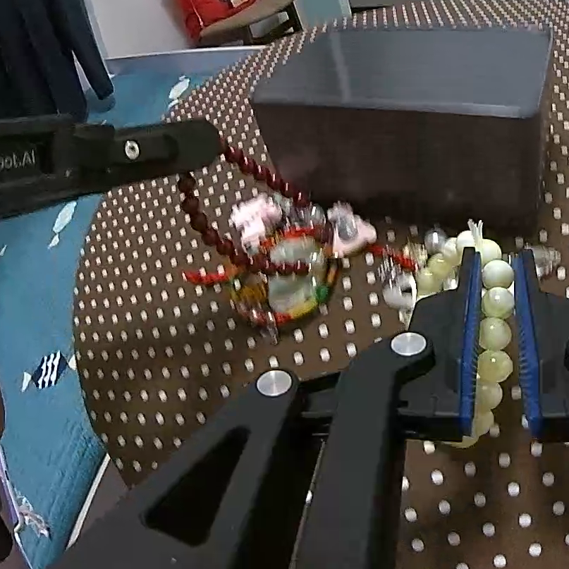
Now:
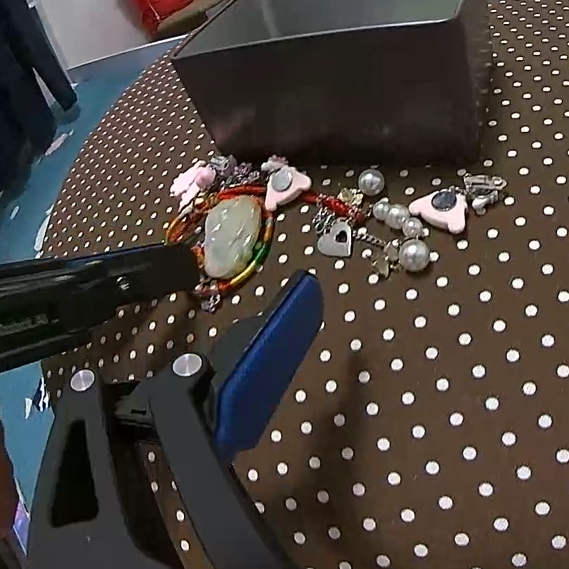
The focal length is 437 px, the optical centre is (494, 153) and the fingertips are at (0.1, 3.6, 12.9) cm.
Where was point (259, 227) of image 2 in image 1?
[324, 271]
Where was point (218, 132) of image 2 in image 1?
[284, 173]
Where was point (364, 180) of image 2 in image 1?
[431, 241]
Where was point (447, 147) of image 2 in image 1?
[510, 218]
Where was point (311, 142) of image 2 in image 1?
[378, 194]
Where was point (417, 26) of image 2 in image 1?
[498, 117]
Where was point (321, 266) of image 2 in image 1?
[386, 315]
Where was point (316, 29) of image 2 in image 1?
[394, 98]
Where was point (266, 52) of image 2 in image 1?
[346, 113]
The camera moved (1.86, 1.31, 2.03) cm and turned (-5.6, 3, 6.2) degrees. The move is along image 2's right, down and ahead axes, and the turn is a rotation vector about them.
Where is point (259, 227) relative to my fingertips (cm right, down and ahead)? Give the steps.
Same point in image 1: (324, 271)
Lens distortion: too large to triangulate
Depth by eye ≈ 16.7 cm
Right of the camera ≈ -10.2 cm
Down from the camera ≈ 3.2 cm
Offset = (right, down, depth) - fingertips = (-10.2, 3.2, 16.7) - (0.1, 3.6, 12.9) = (-10.3, -0.4, 3.8) cm
Would closing now pinch that exact spot? no
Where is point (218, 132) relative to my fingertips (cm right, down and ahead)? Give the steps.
Same point in image 1: (284, 173)
Lens distortion: too large to triangulate
Depth by eye ≈ 19.3 cm
Right of the camera ≈ -14.3 cm
Down from the camera ≈ -1.1 cm
Offset = (right, down, depth) - fingertips = (-14.3, -1.1, 19.3) - (0.1, 3.6, 12.9) = (-14.4, -4.7, 6.4) cm
Would closing now pinch that exact spot? no
